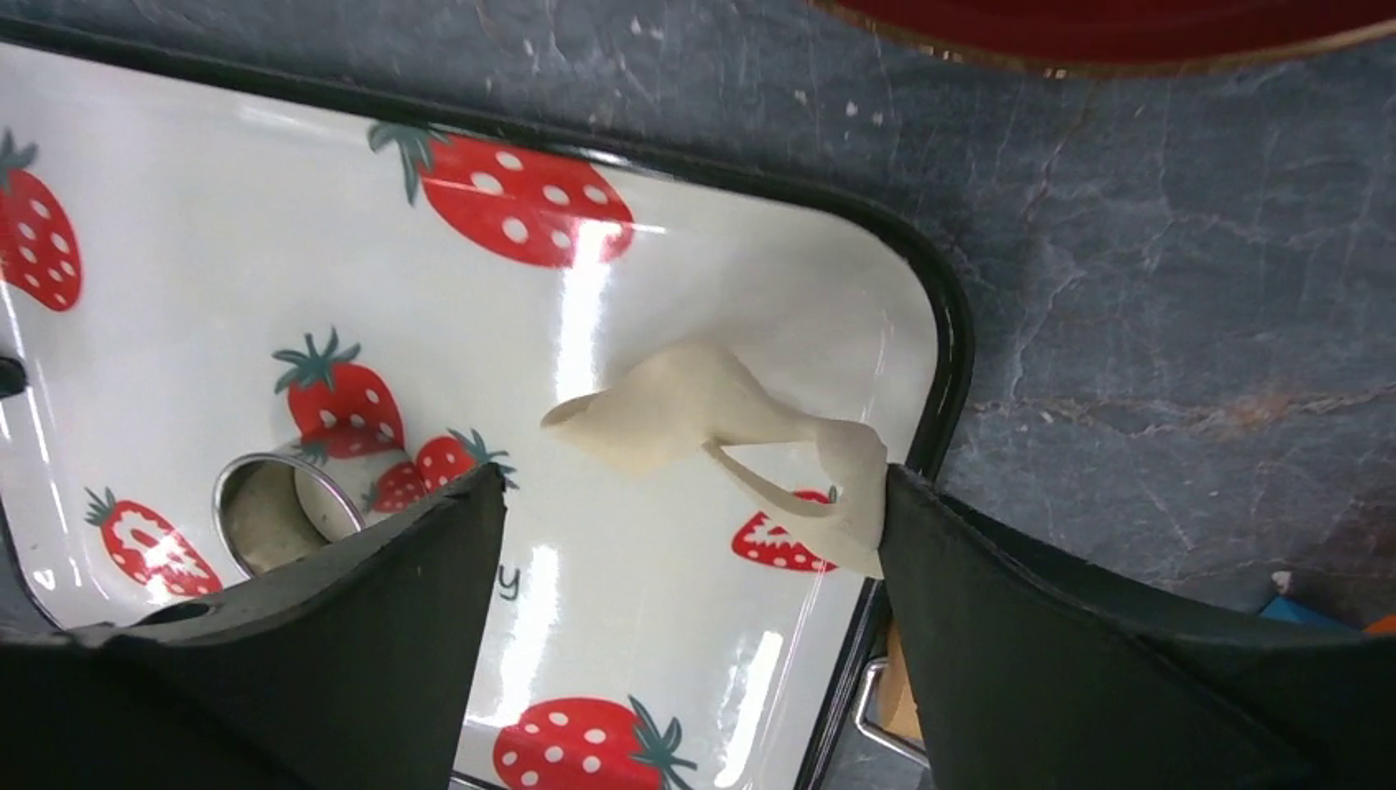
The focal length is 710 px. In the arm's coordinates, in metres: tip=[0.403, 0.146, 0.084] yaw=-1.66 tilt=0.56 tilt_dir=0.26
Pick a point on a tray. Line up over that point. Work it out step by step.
Tray: pixel (269, 237)
Spot straight below the gripper: (731, 391)
Offset right in the picture ≈ -0.159 m
Offset up in the picture ≈ 0.036 m
Picture right, in the arm's axes = (cos(yaw), sin(yaw)) = (cos(-1.66), sin(-1.66)) = (-0.089, -0.996)
Picture up, in the arm's axes = (-sin(yaw), cos(yaw)) = (0.996, -0.089)
Move = offset right · picture right + offset up · picture up = -0.159 · (-0.089, -0.996) + 0.036 · (0.996, -0.089) = (0.050, 0.155) m
New position = tip + move = (0.403, 0.146) + (0.050, 0.155) = (0.453, 0.301) m
Distance to move = √(0.050² + 0.155²) = 0.163 m
Lined up before moving (within 0.02 m)? 0.163 ≥ 0.02, so no
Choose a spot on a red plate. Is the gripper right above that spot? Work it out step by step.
Red plate: pixel (1121, 37)
Spot straight below the gripper: (731, 391)
Offset right in the picture ≈ 0.086 m
Offset up in the picture ≈ 0.088 m
Picture right, in the arm's axes = (cos(yaw), sin(yaw)) = (cos(-1.66), sin(-1.66)) = (-0.089, -0.996)
Picture up, in the arm's axes = (-sin(yaw), cos(yaw)) = (0.996, -0.089)
Move = offset right · picture right + offset up · picture up = 0.086 · (-0.089, -0.996) + 0.088 · (0.996, -0.089) = (0.080, -0.093) m
New position = tip + move = (0.403, 0.146) + (0.080, -0.093) = (0.483, 0.053) m
Distance to move = √(0.080² + (-0.093)²) = 0.123 m
Lined up (within 0.02 m)? 0.123 ≥ 0.02, so no
